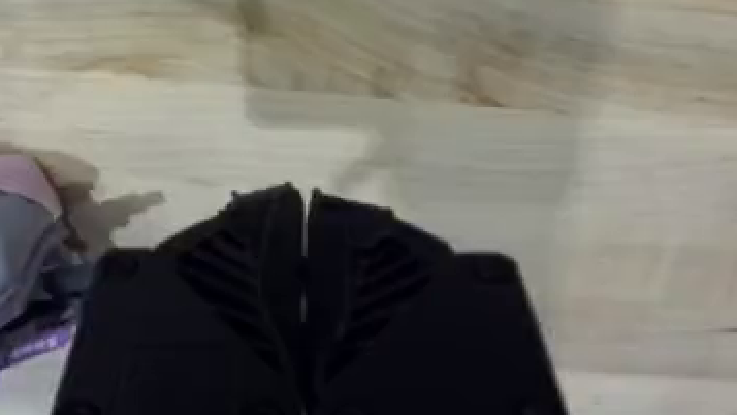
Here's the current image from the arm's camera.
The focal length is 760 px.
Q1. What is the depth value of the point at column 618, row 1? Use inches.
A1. 11.1 inches

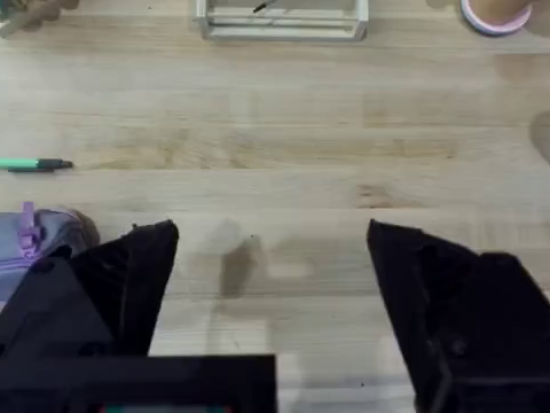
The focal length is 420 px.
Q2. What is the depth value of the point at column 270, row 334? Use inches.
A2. 16.7 inches

